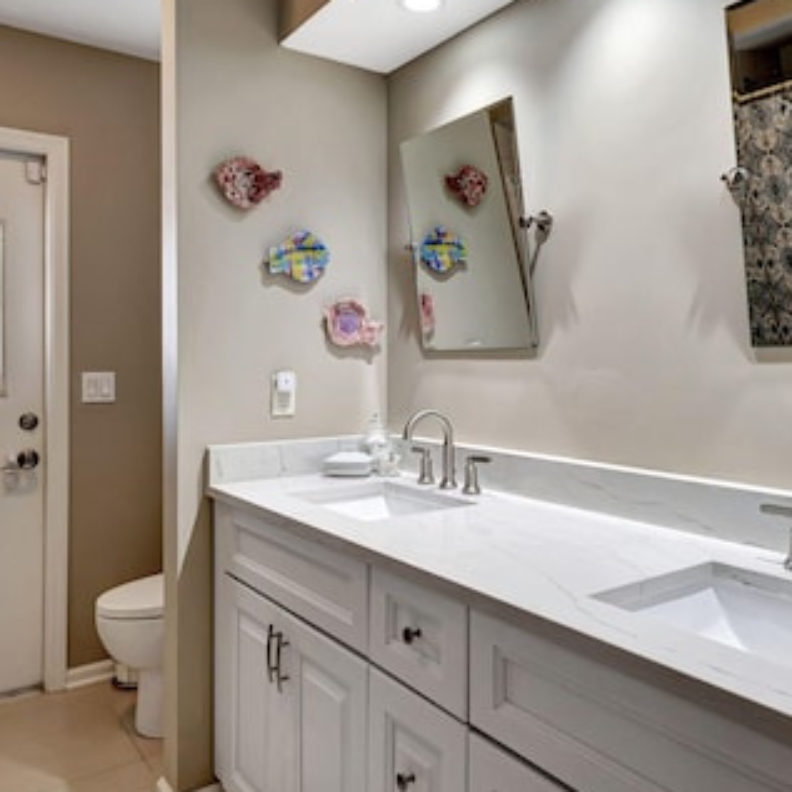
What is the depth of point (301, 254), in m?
2.312
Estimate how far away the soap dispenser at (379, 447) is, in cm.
232.2
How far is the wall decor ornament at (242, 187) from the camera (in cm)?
217.8
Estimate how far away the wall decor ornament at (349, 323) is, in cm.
243.2
